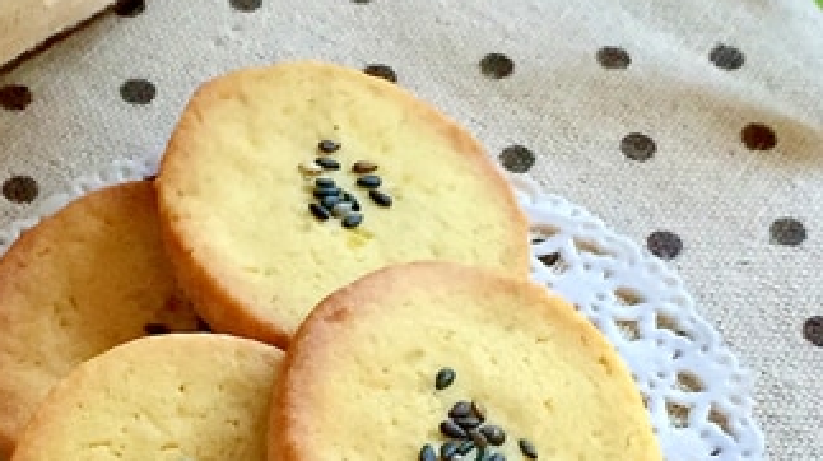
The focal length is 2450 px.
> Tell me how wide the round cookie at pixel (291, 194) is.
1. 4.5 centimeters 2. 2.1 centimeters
1. 4.5 centimeters
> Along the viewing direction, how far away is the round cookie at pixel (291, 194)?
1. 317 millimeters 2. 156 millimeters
1. 317 millimeters
